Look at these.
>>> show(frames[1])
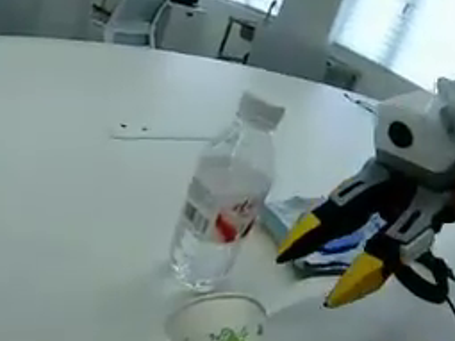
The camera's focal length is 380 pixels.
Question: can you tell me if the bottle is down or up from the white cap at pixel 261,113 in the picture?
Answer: Down.

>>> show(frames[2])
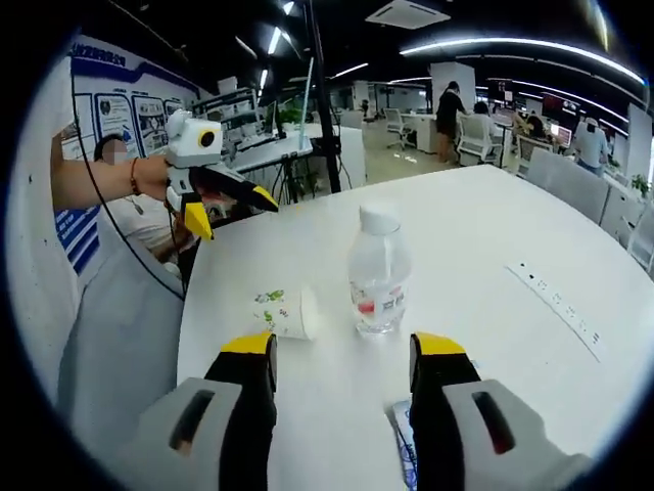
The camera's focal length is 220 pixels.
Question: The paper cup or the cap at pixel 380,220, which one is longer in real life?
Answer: The paper cup.

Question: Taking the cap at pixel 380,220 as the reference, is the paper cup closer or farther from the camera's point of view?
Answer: Farther.

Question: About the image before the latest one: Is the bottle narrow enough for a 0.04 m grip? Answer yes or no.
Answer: No.

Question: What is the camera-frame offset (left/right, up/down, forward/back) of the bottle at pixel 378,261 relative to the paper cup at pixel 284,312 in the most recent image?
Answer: 0.093 m right / 0.065 m up / 0.060 m back.

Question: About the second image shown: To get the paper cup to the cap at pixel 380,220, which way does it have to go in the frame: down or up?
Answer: Up.

